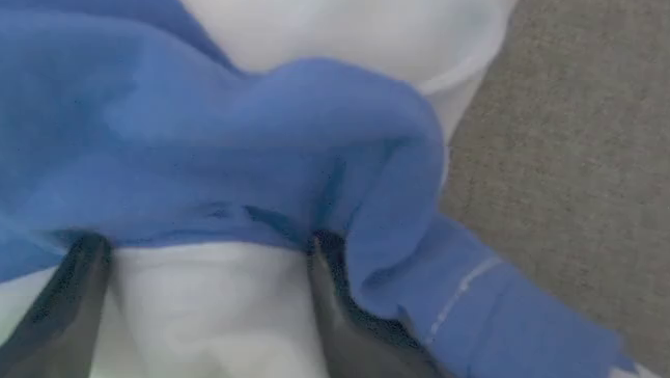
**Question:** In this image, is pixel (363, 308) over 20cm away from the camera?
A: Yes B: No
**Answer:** B: No

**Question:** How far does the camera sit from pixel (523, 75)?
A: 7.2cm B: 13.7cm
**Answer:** B: 13.7cm

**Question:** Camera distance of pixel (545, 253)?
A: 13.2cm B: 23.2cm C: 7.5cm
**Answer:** A: 13.2cm

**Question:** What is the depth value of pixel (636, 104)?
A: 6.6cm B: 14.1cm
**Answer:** B: 14.1cm

